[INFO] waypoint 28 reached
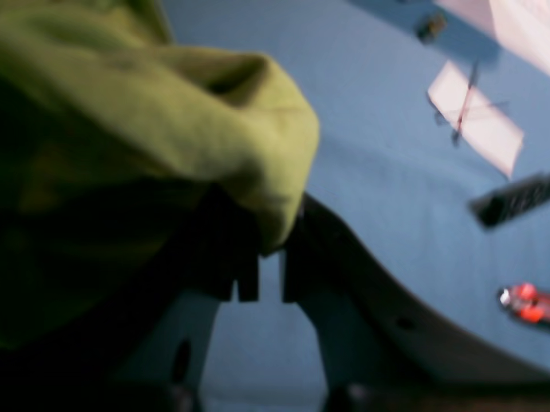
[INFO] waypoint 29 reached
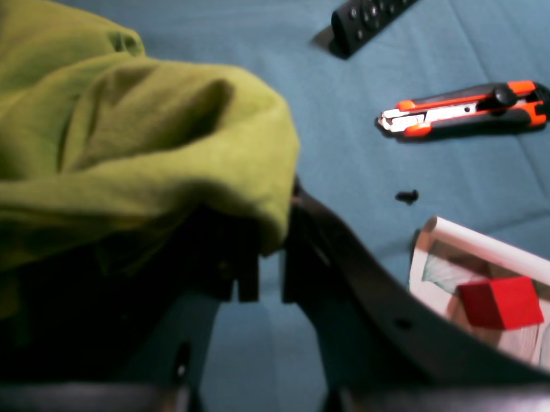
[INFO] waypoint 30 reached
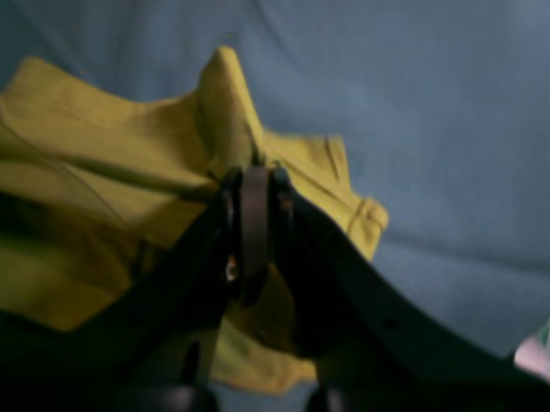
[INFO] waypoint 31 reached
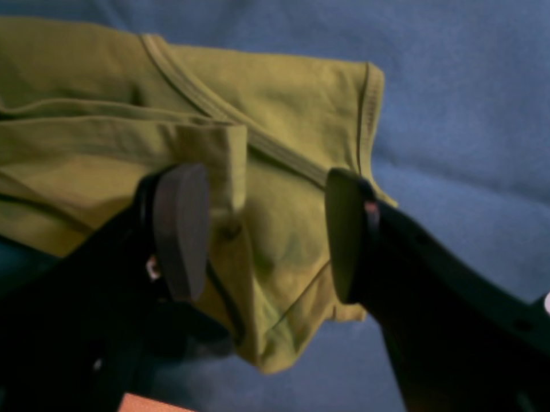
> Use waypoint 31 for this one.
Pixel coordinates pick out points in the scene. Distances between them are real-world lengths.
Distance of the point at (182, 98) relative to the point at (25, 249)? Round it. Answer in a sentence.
distance from the point at (25, 249) to the point at (182, 98) is roughly 5 inches
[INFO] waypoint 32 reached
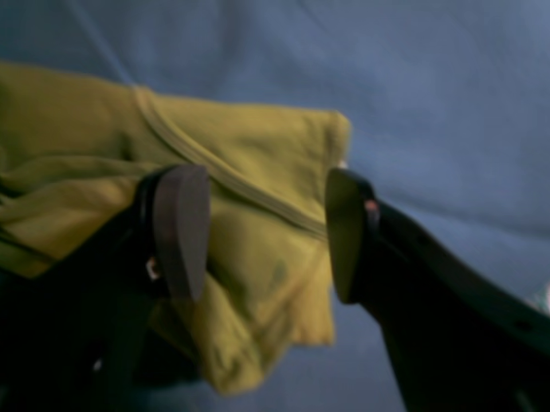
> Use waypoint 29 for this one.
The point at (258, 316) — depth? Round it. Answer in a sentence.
The distance between the lens and the point at (258, 316) is 8 inches.
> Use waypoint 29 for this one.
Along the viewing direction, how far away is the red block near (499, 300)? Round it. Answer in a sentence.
The estimated depth of the red block near (499, 300) from the camera is 8 inches.
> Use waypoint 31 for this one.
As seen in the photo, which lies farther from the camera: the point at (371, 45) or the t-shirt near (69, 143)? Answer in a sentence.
Checking the point at (371, 45) against the t-shirt near (69, 143), the farther from the camera turns out to be the point at (371, 45).
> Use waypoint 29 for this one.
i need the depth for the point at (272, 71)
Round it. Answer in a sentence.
The image puts the point at (272, 71) at a depth of 10 inches.
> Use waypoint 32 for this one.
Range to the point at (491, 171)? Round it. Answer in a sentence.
In camera coordinates, the point at (491, 171) has a depth of 8 inches.
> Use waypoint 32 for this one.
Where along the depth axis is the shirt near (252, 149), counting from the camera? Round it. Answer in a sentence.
The z-distance from the camera to the shirt near (252, 149) is 5 inches.
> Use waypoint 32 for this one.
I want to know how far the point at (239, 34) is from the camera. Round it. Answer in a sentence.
The camera sees the point at (239, 34) at a depth of 8 inches.
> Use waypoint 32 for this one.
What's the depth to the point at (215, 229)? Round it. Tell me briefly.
The scene depth at the point at (215, 229) is 5 inches.
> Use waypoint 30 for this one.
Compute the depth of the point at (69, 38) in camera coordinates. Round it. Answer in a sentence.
The distance between the lens and the point at (69, 38) is 9 inches.
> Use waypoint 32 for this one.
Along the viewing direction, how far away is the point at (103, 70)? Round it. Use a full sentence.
The distance from the camera to the point at (103, 70) comes out to 8 inches.
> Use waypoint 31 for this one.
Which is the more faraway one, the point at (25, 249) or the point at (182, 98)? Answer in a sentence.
Ranking the point at (25, 249) and the point at (182, 98) by depth, the farther comes out as the point at (25, 249).
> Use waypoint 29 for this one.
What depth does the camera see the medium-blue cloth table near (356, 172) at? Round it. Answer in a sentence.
The medium-blue cloth table near (356, 172) lies at roughly 10 inches from the camera.
